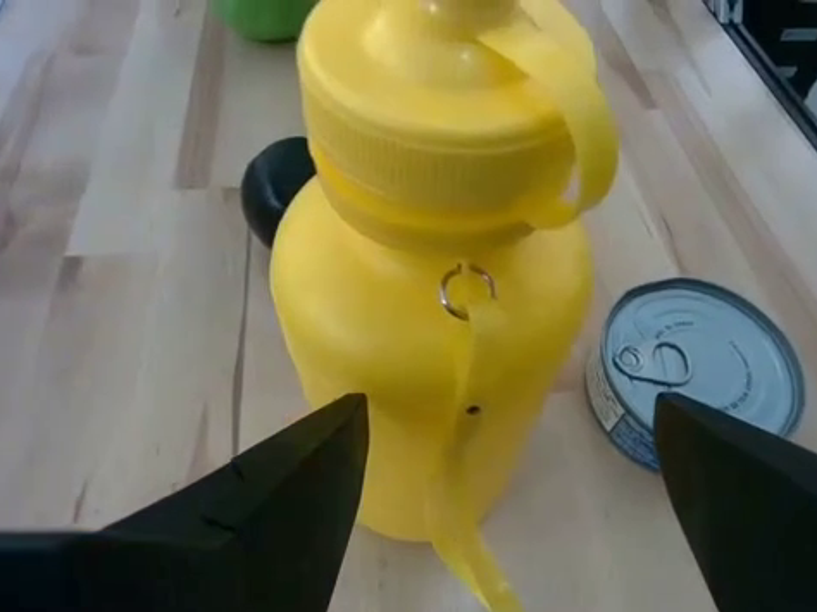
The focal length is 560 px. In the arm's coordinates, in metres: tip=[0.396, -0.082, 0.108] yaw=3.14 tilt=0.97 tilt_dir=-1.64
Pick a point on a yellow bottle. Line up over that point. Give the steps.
Yellow bottle: pixel (431, 252)
Where the gripper would land: (510, 427)
Offset right in the image ≈ -0.018 m
Offset up in the image ≈ 0.016 m
Image right, in the arm's axes = (cos(yaw), sin(yaw)) = (cos(3.14), sin(3.14)) = (-1.000, 0.002)
Image up, in the arm's axes = (-sin(yaw), cos(yaw)) = (-0.002, -1.000)
Move = offset right × image right + offset up × image up = -0.018 × (-1.000, 0.002) + 0.016 × (-0.002, -1.000) = (0.018, -0.016) m
Goal = tip + move = (0.396, -0.082) + (0.018, -0.016) = (0.414, -0.098) m
Length of the move = √(0.018² + (-0.016)²) = 0.024 m
Lined up to begin with (within 0.02 m)? 0.024 ≥ 0.02, so no
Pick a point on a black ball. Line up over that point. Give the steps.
Black ball: pixel (278, 174)
Where the gripper would land: (510, 427)
Offset right in the image ≈ -0.086 m
Offset up in the image ≈ 0.148 m
Image right, in the arm's axes = (cos(yaw), sin(yaw)) = (cos(3.14), sin(3.14)) = (-1.000, 0.002)
Image up, in the arm's axes = (-sin(yaw), cos(yaw)) = (-0.002, -1.000)
Move = offset right × image right + offset up × image up = -0.086 × (-1.000, 0.002) + 0.148 × (-0.002, -1.000) = (0.086, -0.148) m
Goal = tip + move = (0.396, -0.082) + (0.086, -0.148) = (0.482, -0.230) m
Length of the move = √(0.086² + (-0.148)²) = 0.171 m
Lined up to begin with (within 0.02 m)? 0.171 ≥ 0.02, so no
